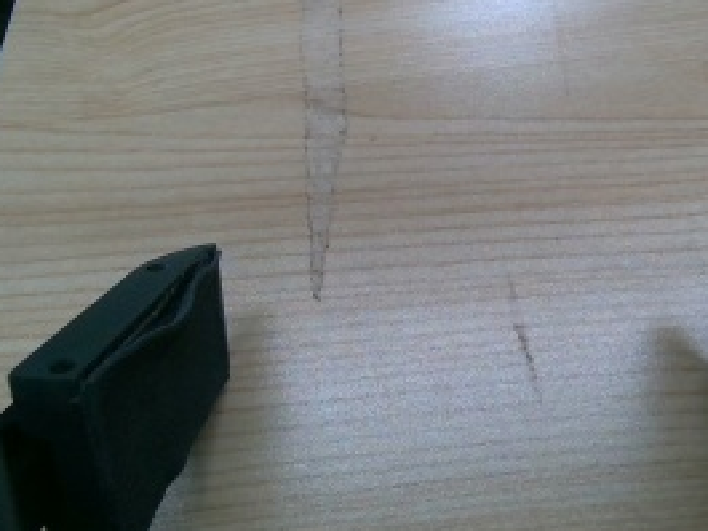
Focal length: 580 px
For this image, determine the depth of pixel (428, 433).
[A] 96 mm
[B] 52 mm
A
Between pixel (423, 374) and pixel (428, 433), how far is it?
10 mm.
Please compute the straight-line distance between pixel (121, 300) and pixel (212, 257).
16 mm.
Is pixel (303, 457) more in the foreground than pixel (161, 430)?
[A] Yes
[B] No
B
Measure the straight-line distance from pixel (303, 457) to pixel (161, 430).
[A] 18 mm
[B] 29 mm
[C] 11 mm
B
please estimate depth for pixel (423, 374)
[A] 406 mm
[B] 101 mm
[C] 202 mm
B
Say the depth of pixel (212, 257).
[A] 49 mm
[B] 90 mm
B
